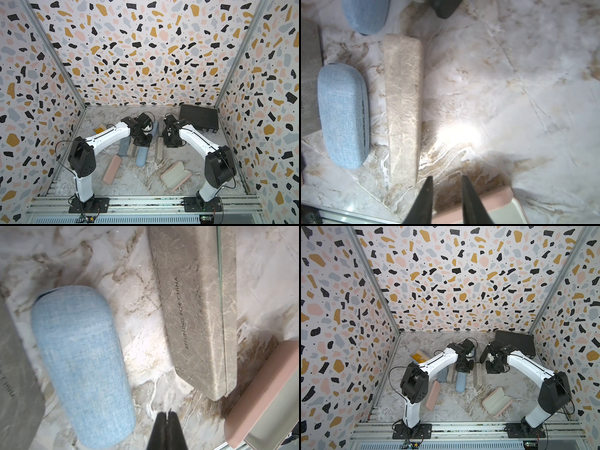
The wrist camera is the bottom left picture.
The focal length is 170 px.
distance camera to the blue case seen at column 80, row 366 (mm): 135
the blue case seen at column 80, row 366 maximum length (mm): 154
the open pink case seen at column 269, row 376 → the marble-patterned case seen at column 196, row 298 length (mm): 172
